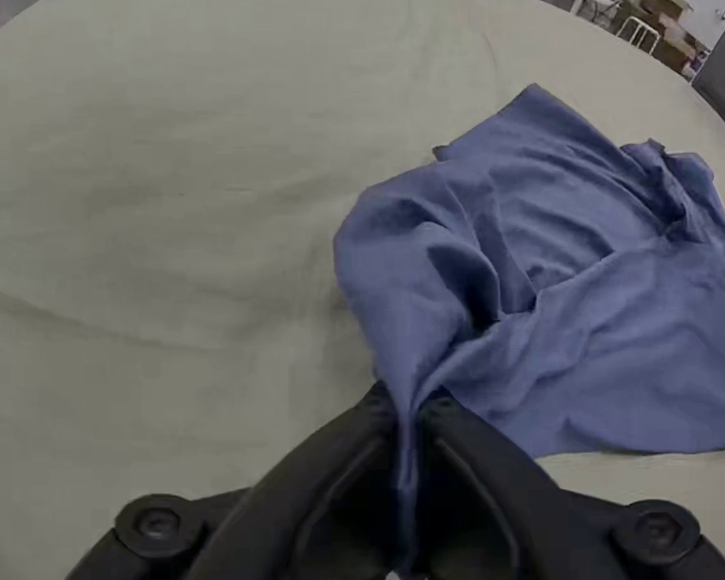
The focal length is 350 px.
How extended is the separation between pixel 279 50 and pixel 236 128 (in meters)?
0.149

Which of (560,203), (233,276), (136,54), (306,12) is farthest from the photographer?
(306,12)

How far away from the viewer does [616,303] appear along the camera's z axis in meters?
0.189

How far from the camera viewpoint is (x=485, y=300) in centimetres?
17.5

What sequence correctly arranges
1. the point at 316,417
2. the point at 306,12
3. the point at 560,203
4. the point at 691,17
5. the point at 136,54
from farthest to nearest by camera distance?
the point at 691,17, the point at 306,12, the point at 136,54, the point at 560,203, the point at 316,417

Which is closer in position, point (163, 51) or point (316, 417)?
point (316, 417)

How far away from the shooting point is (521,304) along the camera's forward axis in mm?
185

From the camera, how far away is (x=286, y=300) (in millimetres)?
203

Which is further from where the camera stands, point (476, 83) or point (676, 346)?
point (476, 83)

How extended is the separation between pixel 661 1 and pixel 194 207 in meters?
6.557

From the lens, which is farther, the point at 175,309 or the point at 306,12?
the point at 306,12

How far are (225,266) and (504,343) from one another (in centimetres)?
16.3

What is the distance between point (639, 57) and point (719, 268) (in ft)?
3.212

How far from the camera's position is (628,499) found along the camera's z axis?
15.8 centimetres

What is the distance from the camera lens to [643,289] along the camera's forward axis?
19.7 centimetres

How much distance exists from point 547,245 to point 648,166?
9.77 inches

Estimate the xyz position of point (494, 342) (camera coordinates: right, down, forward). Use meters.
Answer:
(0.061, 0.026, 0.159)

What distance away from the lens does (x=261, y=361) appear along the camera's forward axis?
186 millimetres

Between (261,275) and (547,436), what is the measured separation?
18.2 cm

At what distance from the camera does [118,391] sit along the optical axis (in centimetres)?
16.4

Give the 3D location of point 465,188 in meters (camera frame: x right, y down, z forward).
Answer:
(0.062, -0.061, 0.202)

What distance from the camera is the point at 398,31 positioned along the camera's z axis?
1.297 feet

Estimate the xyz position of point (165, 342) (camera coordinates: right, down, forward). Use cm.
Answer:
(-11.0, 3.2, 18.2)
